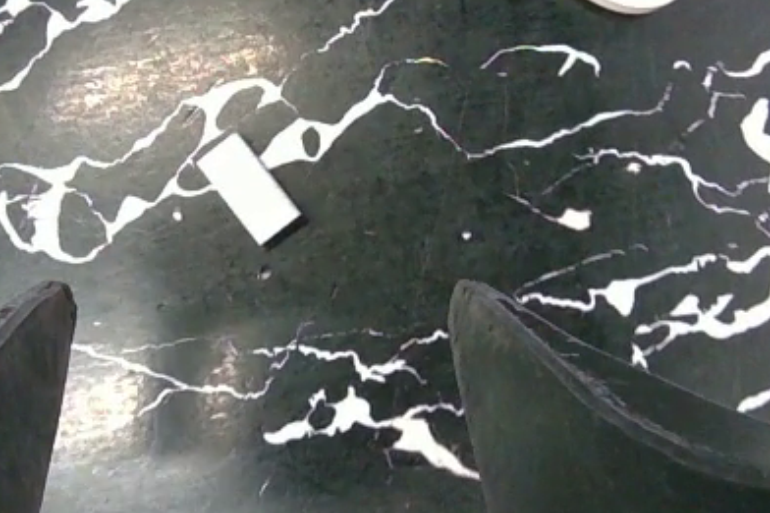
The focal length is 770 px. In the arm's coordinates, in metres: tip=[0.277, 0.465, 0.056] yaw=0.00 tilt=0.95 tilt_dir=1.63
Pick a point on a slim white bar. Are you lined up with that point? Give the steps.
Slim white bar: pixel (232, 170)
Where the gripper would land if lowered straight down: (278, 295)
Error right in the picture ≈ -0.011 m
Error up in the picture ≈ 0.030 m
Picture right, in the arm's axes = (cos(yaw), sin(yaw)) = (cos(0.00), sin(0.00)) = (1.000, 0.000)
Picture up, in the arm's axes = (-sin(yaw), cos(yaw)) = (0.000, 1.000)
Move = error right × picture right + error up × picture up = -0.011 × (1.000, 0.000) + 0.030 × (0.000, 1.000) = (-0.011, 0.030) m
New position = tip + move = (0.277, 0.465) + (-0.011, 0.030) = (0.266, 0.495) m
Distance to move = √((-0.011)² + 0.030²) = 0.032 m
Lined up (within 0.02 m)? 0.032 ≥ 0.02, so no
